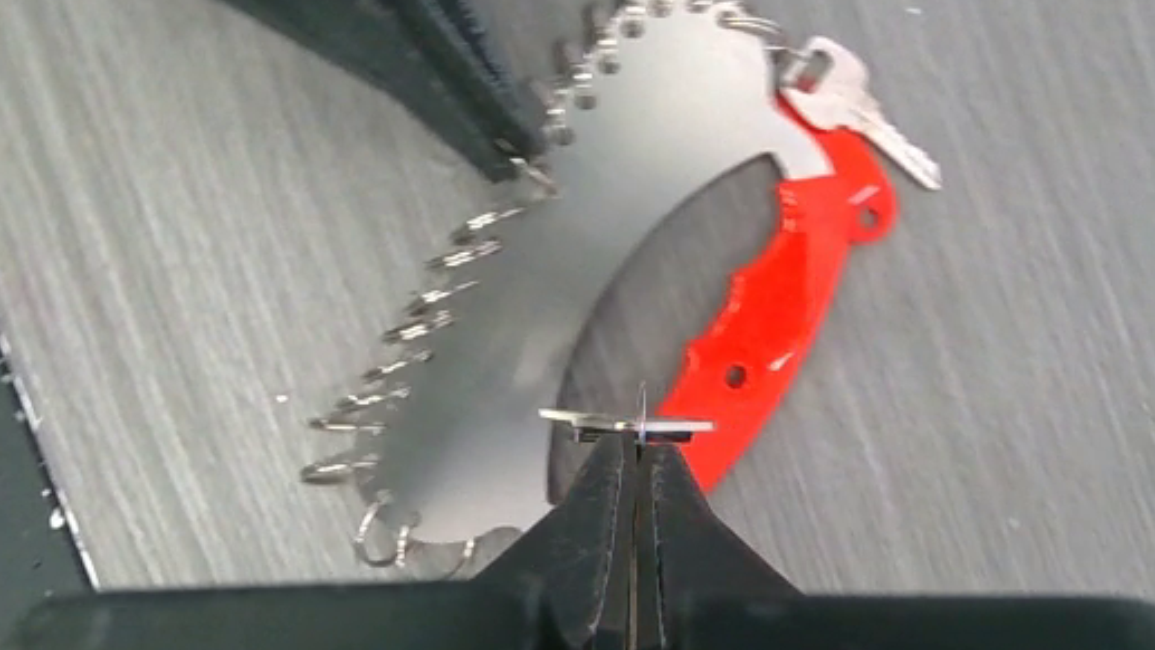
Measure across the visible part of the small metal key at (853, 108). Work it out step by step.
Real span ≈ 5.2 cm
Edge pixels: (797, 58), (939, 184)
Span in pixels = √((939 − 797)² + (184 − 58)²) = 190 px
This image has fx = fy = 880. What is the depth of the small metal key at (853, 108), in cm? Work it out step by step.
Depth = focal length × real span ÷ span in pixels = 880 × 5.2 ÷ 190 = 24.1 cm
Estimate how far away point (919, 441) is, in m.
0.24
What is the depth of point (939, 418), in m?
0.24
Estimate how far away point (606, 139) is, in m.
0.22
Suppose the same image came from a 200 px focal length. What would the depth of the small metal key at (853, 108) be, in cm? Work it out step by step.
Depth = focal length × real span ÷ span in pixels = 200 × 5.2 ÷ 190 = 5.5 cm
